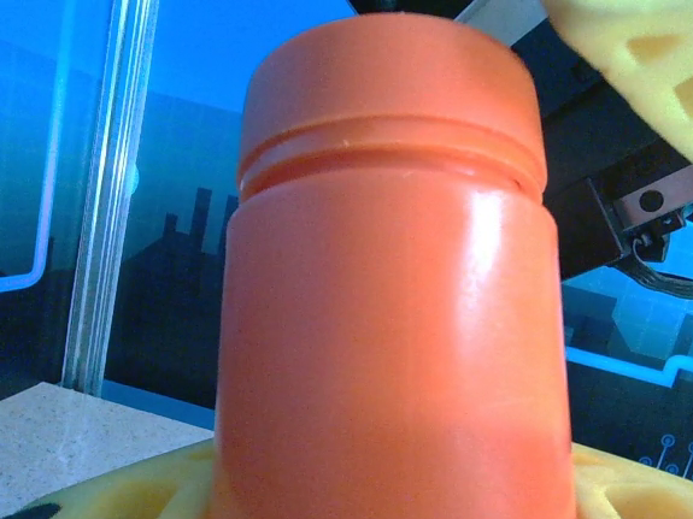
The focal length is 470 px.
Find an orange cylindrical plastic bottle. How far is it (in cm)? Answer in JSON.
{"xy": [394, 430], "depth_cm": 4.9}
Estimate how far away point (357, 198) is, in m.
0.053
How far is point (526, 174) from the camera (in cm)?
6.2
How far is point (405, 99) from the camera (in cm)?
5.6
